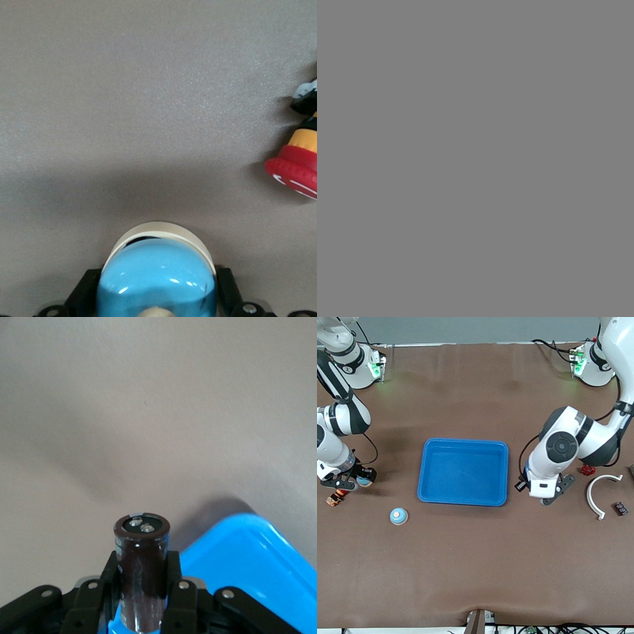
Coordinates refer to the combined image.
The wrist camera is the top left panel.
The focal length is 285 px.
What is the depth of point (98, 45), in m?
0.141
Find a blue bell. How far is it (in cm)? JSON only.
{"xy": [153, 283], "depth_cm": 12.1}
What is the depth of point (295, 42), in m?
0.139
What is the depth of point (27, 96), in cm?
14.5
